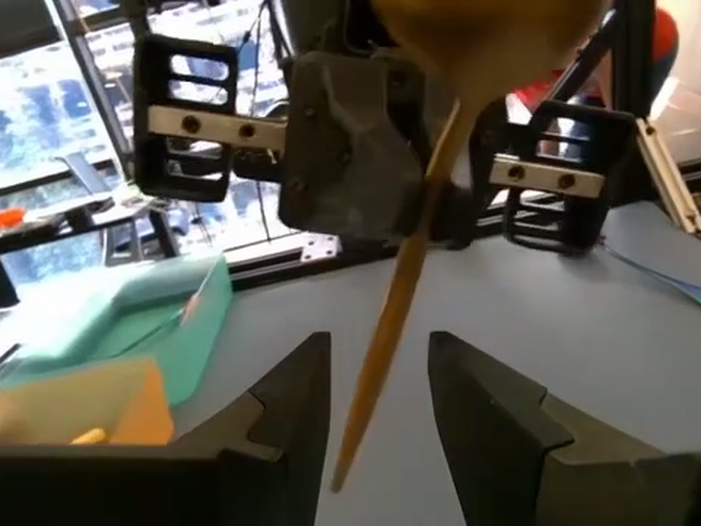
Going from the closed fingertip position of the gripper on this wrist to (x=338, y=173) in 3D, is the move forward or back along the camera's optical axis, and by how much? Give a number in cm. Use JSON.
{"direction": "forward", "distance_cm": 5.0}

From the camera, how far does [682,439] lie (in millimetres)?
298

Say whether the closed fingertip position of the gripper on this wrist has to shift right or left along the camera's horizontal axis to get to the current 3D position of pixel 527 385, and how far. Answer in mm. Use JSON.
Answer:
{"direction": "right", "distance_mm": 23}

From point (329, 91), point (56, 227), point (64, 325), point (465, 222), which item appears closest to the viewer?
point (465, 222)

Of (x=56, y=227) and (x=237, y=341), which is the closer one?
(x=237, y=341)

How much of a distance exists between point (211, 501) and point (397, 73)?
0.148 metres

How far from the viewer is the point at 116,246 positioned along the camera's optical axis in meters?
2.824

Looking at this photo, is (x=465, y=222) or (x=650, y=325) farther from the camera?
(x=650, y=325)

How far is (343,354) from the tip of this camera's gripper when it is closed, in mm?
360

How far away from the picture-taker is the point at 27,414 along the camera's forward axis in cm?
41.7

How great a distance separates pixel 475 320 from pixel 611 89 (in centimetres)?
35.1

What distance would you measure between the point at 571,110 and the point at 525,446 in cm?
15.5

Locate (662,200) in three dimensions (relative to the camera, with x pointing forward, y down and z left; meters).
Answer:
(0.572, -0.074, -0.371)

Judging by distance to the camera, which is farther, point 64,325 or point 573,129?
point 64,325

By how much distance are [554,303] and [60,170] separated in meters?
3.397

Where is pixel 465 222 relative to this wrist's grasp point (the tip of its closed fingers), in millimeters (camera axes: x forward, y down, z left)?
(5, -30, -21)

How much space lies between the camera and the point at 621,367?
1.195ft

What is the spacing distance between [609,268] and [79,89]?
10.800ft

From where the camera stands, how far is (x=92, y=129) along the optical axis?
2.984 m

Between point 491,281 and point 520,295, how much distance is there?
0.047 m

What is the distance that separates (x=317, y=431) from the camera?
81mm

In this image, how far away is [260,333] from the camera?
53.6 centimetres

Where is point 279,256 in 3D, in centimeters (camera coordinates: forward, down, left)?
(70.0, -1.0, 10.6)

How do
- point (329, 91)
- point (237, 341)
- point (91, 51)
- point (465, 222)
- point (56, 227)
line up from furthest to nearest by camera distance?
point (91, 51) → point (56, 227) → point (237, 341) → point (329, 91) → point (465, 222)

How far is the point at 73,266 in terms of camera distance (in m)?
3.078

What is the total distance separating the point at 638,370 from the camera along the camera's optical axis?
1.177 ft

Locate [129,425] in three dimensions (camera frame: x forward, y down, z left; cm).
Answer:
(33.5, 11.8, 16.1)
